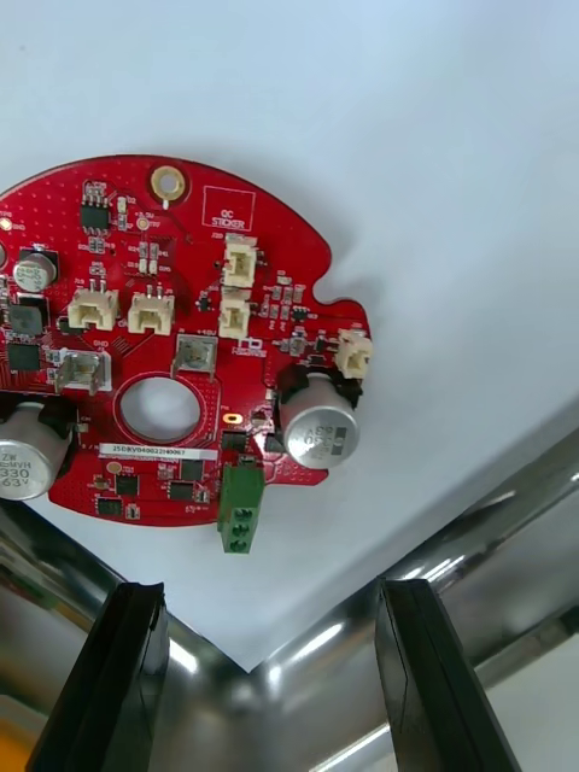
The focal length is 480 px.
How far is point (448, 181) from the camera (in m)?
0.10
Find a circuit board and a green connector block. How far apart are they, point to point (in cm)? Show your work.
Circuit board: pixel (217, 287), depth ≈ 9.6 cm
Green connector block: pixel (241, 495), depth ≈ 11.2 cm
Difference across the image ≈ 4.6 cm
Depth difference = 11.2 − 9.6 = 1.6 cm
Straight-line distance = √(difference across the image² + depth difference²) = √(4.6² + 1.6²) = 4.9 cm
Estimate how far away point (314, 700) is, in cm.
13.9
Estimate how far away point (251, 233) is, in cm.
9.1
